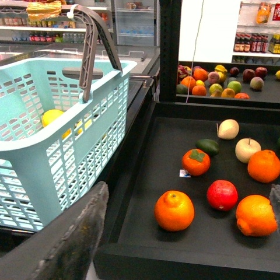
(1) How far must the end effector move forward until its tips are level with the light teal basket seen at 51,152 in cm? Leave out the unit.
Solution: 16.1
(2) How far to the left or right of where the gripper is pointing is the light teal basket seen at 51,152 in cm? Leave out the unit. Count right as positive.
Solution: -15.0
